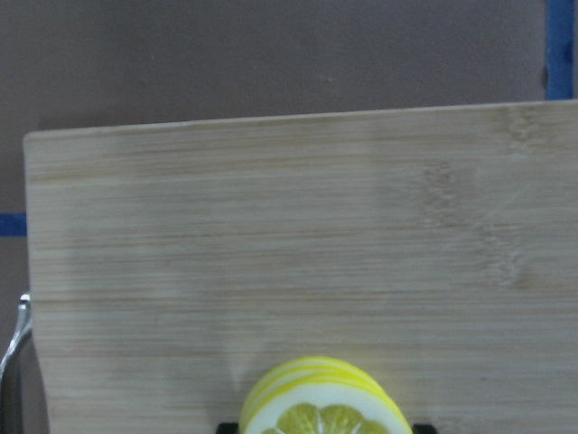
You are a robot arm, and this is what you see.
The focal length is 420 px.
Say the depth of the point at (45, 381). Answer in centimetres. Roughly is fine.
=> Approx. 17cm.
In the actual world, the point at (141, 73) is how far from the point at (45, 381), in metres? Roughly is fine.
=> Approx. 0.13m.
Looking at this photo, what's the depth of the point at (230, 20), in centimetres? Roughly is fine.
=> Approx. 17cm.
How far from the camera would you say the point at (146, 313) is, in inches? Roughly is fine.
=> Approx. 7in.
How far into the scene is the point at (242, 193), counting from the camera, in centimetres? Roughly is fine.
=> Approx. 16cm.
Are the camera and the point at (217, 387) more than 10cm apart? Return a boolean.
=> True
